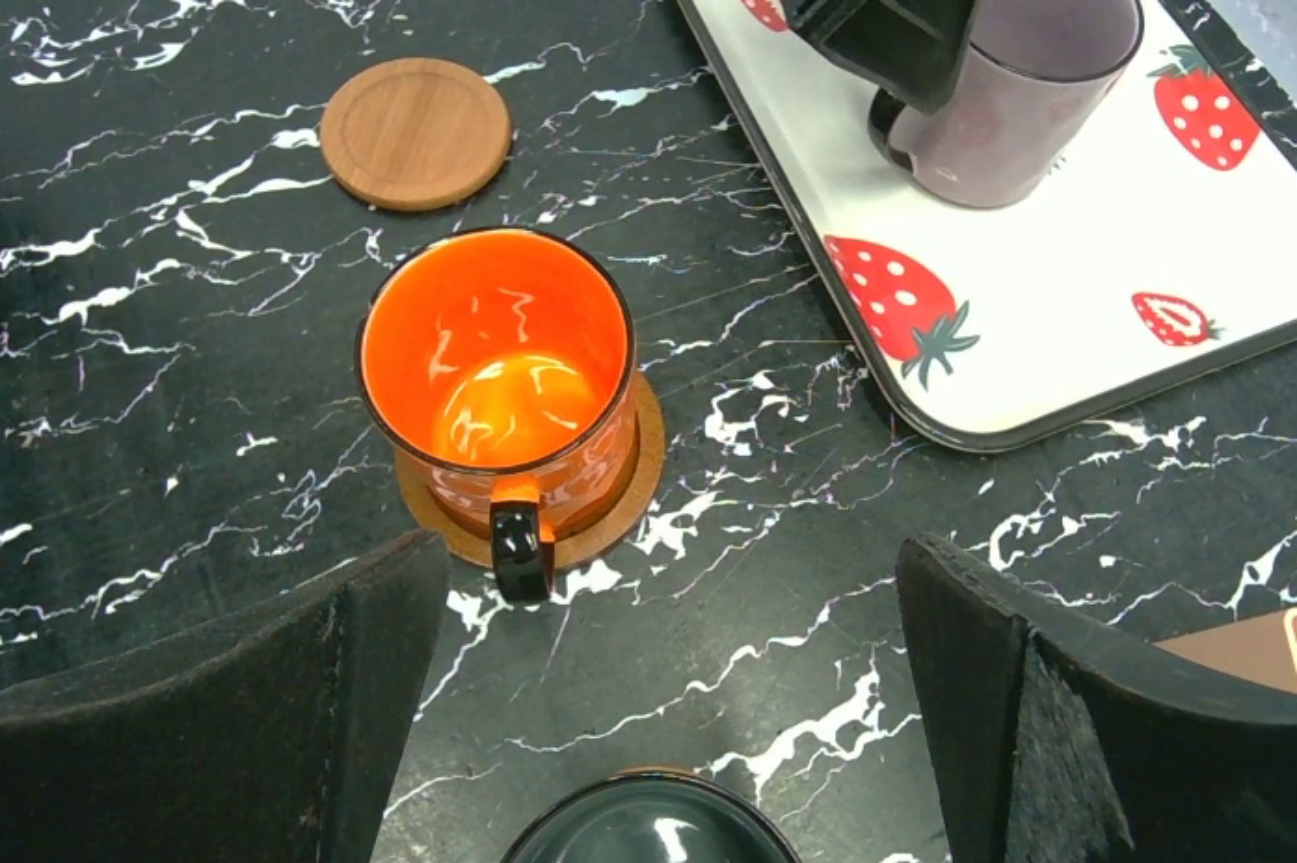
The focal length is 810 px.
How wide is the smooth coaster at 415,121 where the fingers would close on it? Reply in plain English.
My estimate is 9.0 centimeters.
the depth at the orange cup at 497,358? Reply in plain English.
Its depth is about 32.6 centimeters.
how far apart the orange cup at 497,358 and the smooth coaster at 415,121
Reply in plain English.
About 15.1 centimeters apart.
